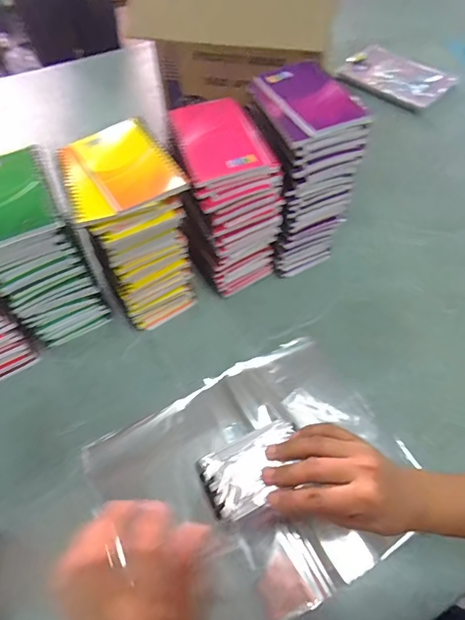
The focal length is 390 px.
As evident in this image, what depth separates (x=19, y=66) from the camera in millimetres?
1985

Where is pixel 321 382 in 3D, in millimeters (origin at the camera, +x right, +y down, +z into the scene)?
(117, 95, 513)

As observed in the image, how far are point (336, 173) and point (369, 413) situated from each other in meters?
0.297

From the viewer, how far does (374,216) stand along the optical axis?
2.150ft

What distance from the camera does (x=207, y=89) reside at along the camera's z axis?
2.410 feet

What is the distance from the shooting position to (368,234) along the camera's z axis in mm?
638

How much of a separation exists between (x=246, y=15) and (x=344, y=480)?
0.675 meters

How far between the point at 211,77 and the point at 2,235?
1.702 ft

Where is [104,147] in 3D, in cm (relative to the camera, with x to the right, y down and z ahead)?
(-14.2, -18.1, 43.5)

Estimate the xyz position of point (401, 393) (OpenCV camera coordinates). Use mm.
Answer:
(221, 109, 513)

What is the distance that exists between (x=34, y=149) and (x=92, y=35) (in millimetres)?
1337

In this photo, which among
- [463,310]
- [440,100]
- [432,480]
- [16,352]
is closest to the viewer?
[432,480]

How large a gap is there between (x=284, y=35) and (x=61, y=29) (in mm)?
1281

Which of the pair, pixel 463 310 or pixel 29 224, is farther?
pixel 463 310

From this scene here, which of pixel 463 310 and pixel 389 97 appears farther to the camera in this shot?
pixel 389 97

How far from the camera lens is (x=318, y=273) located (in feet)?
1.984

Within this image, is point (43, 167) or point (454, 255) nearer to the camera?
point (43, 167)

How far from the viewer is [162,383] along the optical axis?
0.518 metres

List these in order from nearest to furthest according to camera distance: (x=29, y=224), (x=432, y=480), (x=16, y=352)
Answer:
(x=432, y=480) < (x=29, y=224) < (x=16, y=352)

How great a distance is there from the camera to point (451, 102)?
80.6 centimetres

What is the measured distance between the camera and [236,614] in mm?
399

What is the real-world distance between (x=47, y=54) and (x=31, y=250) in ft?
5.086

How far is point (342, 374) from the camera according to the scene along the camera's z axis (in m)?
0.521
